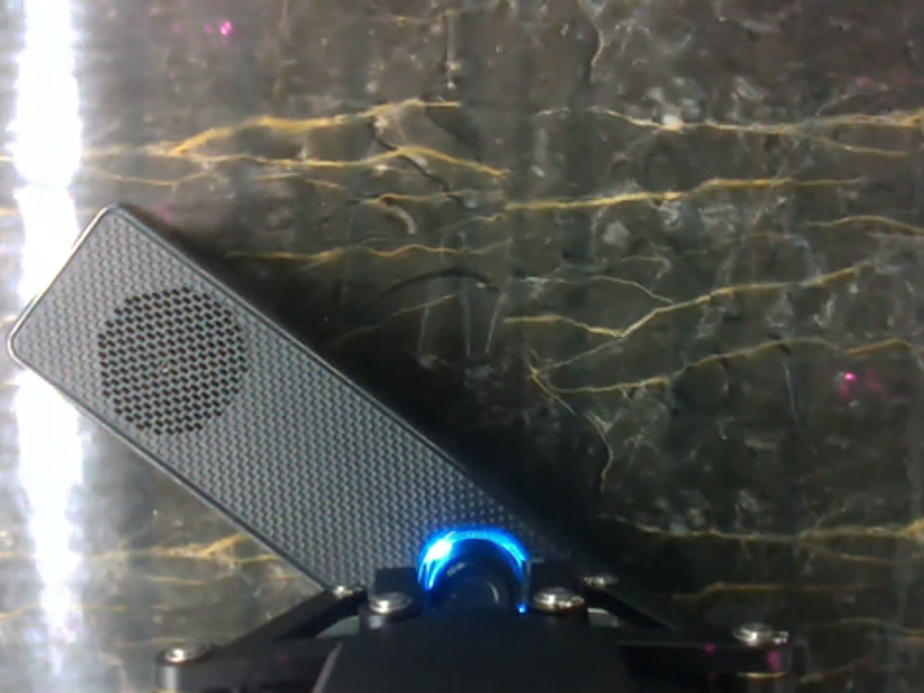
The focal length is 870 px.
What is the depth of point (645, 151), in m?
0.309
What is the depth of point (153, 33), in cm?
30.2
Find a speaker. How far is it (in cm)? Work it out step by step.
Pixel: (160, 353)
Endpoints: (231, 520), (341, 374)
Apparent size = √((341 − 231)² + (520 − 374)²) = 183 px
Physical size ≈ 5.4 cm
Depth = focal length × physical size / apparent size = 870 × 5.4 / 183 = 25.7 cm
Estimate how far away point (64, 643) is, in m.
0.321
